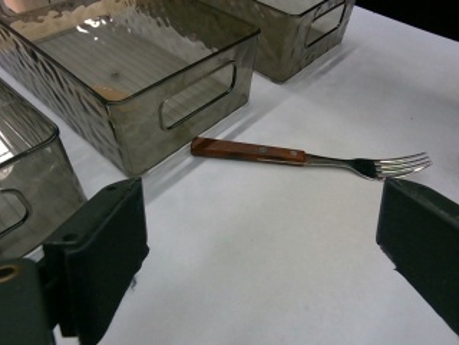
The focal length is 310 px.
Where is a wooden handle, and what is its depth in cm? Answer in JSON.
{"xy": [207, 147], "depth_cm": 26.7}
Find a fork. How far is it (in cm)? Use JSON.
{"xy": [393, 168], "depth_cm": 27.6}
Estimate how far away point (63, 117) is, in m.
0.28
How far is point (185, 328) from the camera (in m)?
0.18
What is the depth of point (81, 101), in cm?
22.2
